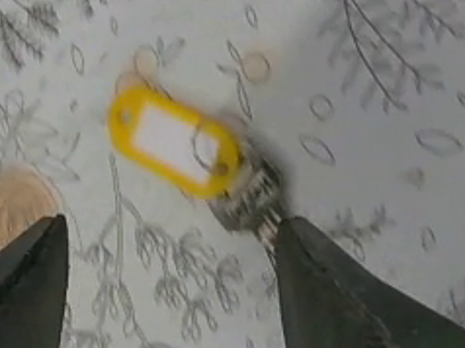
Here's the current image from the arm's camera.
Input: Estimate the distance between the camera and the yellow tag at pixel 184,147. I need it in centimetres. Reply in plain English.
Output: It's roughly 22.4 centimetres from the lens.
Input: Estimate the camera's range to the silver key at pixel 251,208. I need it in centimetres. Reply in plain English.
Output: I'd estimate 21.4 centimetres.
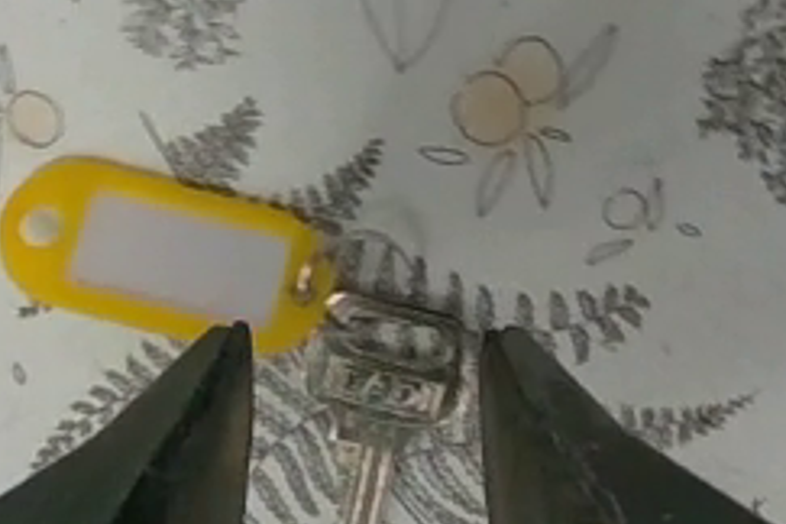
Input: Estimate the distance between the camera and the yellow plastic tag at pixel 143,250. I need it in centimetres. Reply in plain English.
Output: It's roughly 18.5 centimetres from the lens.
Input: Estimate the camera's range to the silver key at pixel 386,363. I need it in centimetres. Reply in plain English.
Output: I'd estimate 19.2 centimetres.
